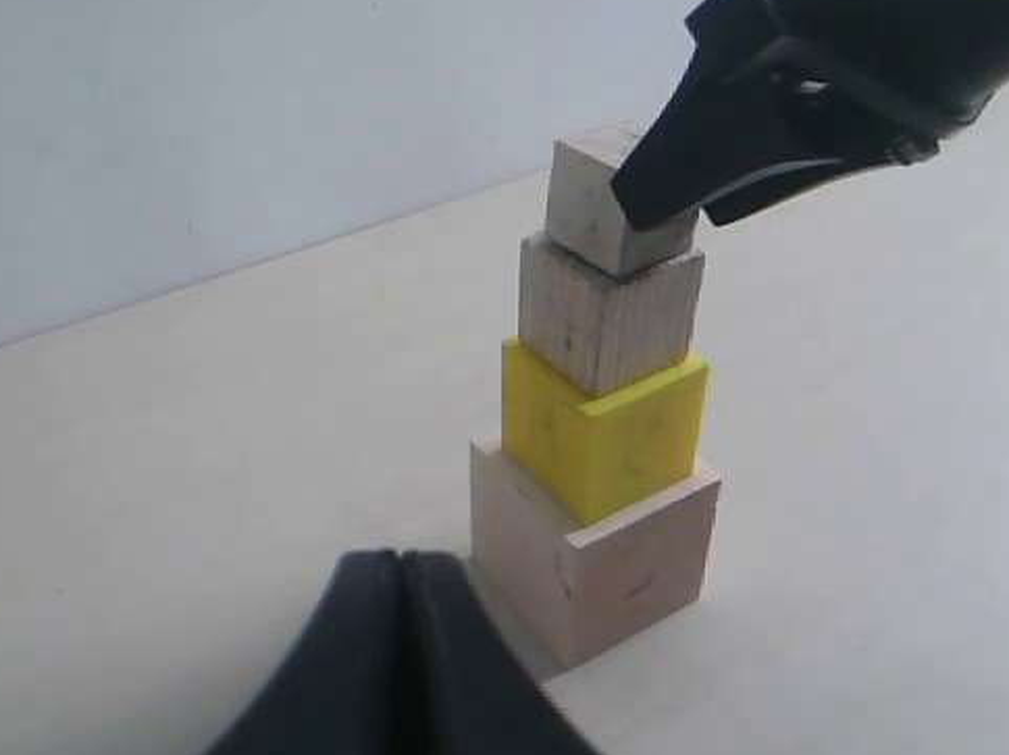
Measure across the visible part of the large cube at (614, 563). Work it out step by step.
Actual size ≈ 10.0 cm
Endpoints: (471, 542), (704, 577)
Apparent size = √((704 − 471)² + (577 − 542)²) = 236 px
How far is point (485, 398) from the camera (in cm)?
56.7
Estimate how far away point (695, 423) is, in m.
0.39
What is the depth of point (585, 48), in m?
0.73
